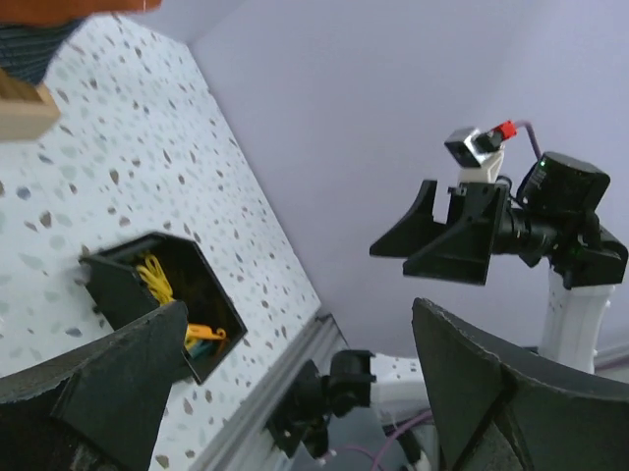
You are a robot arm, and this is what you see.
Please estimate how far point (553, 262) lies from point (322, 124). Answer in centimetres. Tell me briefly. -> Straight-line distance, point (553, 262) to point (322, 124): 57.4 centimetres.
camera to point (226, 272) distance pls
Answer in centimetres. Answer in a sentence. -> Point (226, 272) appears at a camera distance of 66.2 centimetres.
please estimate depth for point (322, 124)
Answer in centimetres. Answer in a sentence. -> From where the picture was taken, point (322, 124) is about 86.7 centimetres away.
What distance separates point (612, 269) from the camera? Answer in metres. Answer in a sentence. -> In this image, the depth of point (612, 269) is roughly 0.423 metres.
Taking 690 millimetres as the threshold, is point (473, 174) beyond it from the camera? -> No.
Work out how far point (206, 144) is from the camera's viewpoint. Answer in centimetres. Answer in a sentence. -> Along the camera's viewing axis, point (206, 144) is 79.5 centimetres out.
